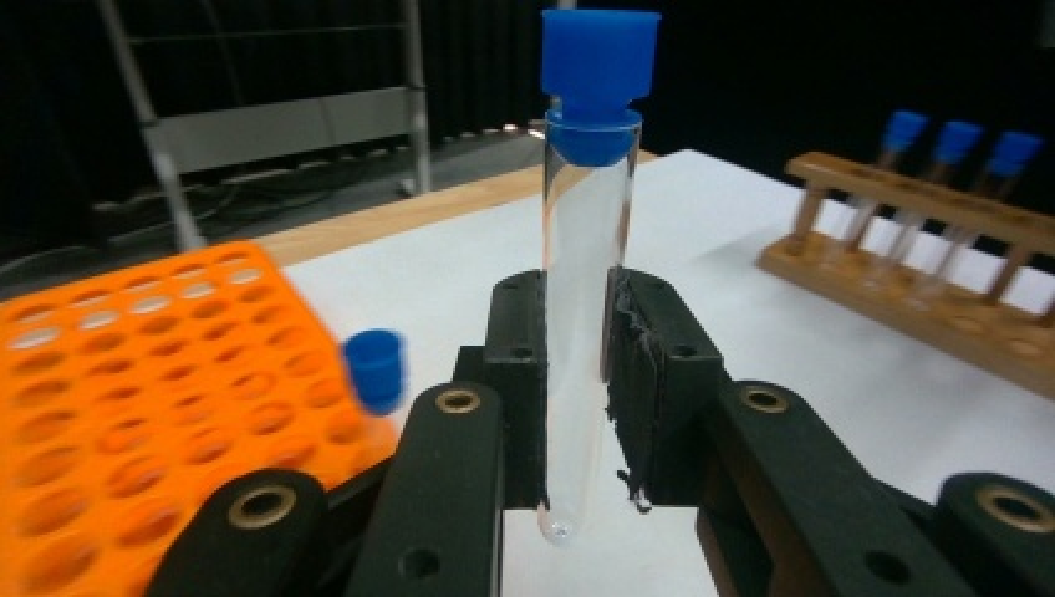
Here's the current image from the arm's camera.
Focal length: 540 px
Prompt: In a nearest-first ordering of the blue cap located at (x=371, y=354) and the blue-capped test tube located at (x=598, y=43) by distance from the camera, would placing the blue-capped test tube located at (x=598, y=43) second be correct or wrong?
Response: wrong

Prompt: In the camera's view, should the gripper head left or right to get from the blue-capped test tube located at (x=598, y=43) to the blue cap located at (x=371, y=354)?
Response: left

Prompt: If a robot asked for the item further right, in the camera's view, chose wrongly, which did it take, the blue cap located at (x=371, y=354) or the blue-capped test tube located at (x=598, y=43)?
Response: the blue cap

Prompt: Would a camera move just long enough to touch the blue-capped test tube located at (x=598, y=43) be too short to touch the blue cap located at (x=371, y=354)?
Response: yes

